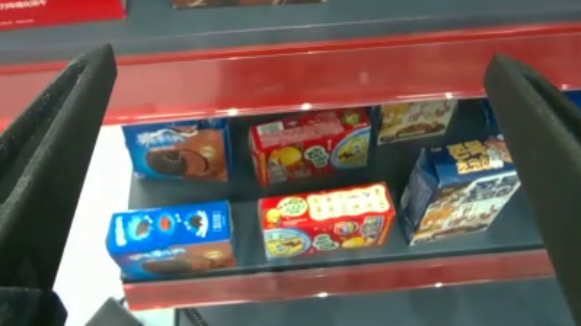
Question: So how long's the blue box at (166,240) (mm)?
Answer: Best guess, 123 millimeters.

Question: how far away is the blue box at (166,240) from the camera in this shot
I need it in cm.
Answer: 47.1 centimeters from the camera.

